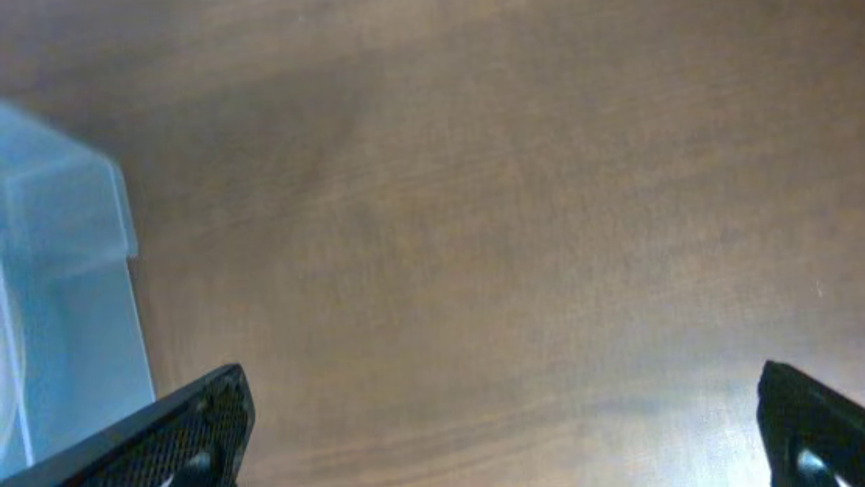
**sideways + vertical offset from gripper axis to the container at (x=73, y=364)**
left: 0.259 m; down: 0.144 m

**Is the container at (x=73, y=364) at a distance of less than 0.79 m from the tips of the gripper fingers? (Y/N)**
Y

